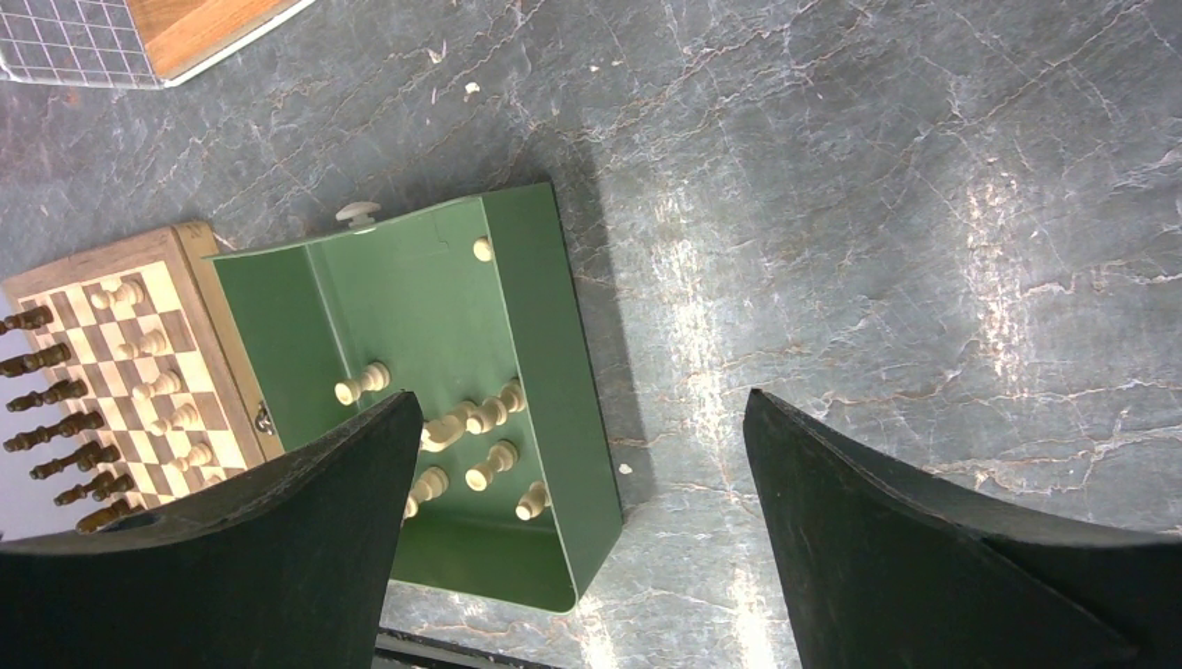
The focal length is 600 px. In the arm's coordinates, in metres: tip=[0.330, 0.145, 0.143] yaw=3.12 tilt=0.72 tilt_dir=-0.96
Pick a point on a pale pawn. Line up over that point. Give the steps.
Pale pawn: at (502, 453)
Where the gripper would land: (723, 289)
Offset right in the picture ~ -0.116 m
Offset up in the picture ~ -0.106 m
Picture right, in the arm's axes = (cos(yaw), sin(yaw)) = (cos(3.12), sin(3.12)) = (-1.000, 0.022)
Picture up, in the arm's axes = (-sin(yaw), cos(yaw)) = (-0.022, -1.000)
Move = offset right * picture right + offset up * picture up = -0.116 * (-1.000, 0.022) + (-0.106) * (-0.022, -1.000) = (0.118, 0.103) m
Goal = tip + move = (0.330, 0.145) + (0.118, 0.103) = (0.448, 0.248) m
Length of the move = sqrt(0.118**2 + 0.103**2) = 0.157 m
Lined up before the move (within 0.02 m)? 0.157 >= 0.02, so no
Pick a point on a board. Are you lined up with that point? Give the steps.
Board: at (183, 310)
Where the gripper would land: (723, 289)
Offset right in the picture ~ -0.362 m
Offset up in the picture ~ -0.047 m
Picture right, in the arm's axes = (cos(yaw), sin(yaw)) = (cos(3.12), sin(3.12)) = (-1.000, 0.022)
Picture up, in the arm's axes = (-sin(yaw), cos(yaw)) = (-0.022, -1.000)
Move = offset right * picture right + offset up * picture up = -0.362 * (-1.000, 0.022) + (-0.047) * (-0.022, -1.000) = (0.363, 0.039) m
Goal = tip + move = (0.330, 0.145) + (0.363, 0.039) = (0.693, 0.184) m
Length of the move = sqrt(0.363**2 + 0.039**2) = 0.365 m
Lined up (within 0.02 m)? 0.365 >= 0.02, so no
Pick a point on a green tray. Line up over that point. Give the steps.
Green tray: at (379, 291)
Where the gripper would land: (723, 289)
Offset right in the picture ~ -0.201 m
Offset up in the picture ~ -0.022 m
Picture right, in the arm's axes = (cos(yaw), sin(yaw)) = (cos(3.12), sin(3.12)) = (-1.000, 0.022)
Picture up, in the arm's axes = (-sin(yaw), cos(yaw)) = (-0.022, -1.000)
Move = offset right * picture right + offset up * picture up = -0.201 * (-1.000, 0.022) + (-0.022) * (-0.022, -1.000) = (0.201, 0.018) m
Goal = tip + move = (0.330, 0.145) + (0.201, 0.018) = (0.531, 0.163) m
Length of the move = sqrt(0.201**2 + 0.018**2) = 0.202 m
Lined up before the move (within 0.02 m)? 0.202 >= 0.02, so no
